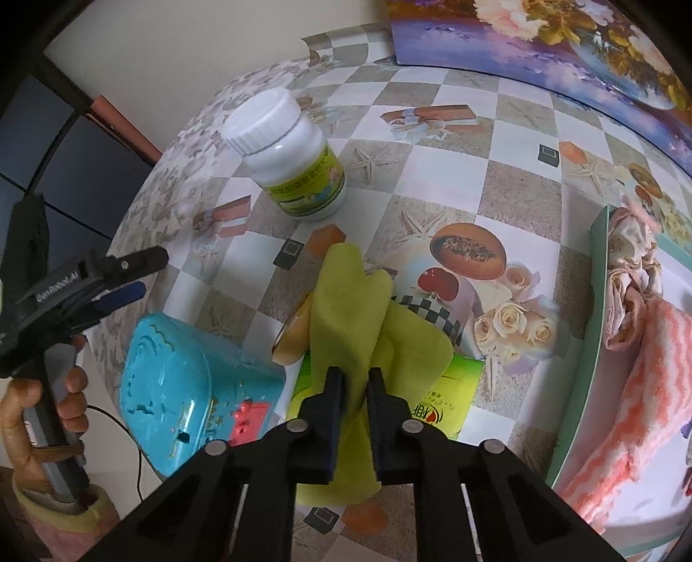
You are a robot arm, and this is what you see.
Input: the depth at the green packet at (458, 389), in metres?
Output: 0.121m
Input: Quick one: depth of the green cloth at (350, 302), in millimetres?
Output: 134mm
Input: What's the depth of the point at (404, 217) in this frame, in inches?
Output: 7.2in
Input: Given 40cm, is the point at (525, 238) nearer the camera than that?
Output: Yes
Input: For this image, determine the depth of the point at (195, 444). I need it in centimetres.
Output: 9.8cm
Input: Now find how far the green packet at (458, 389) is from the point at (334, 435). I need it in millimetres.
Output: 73mm
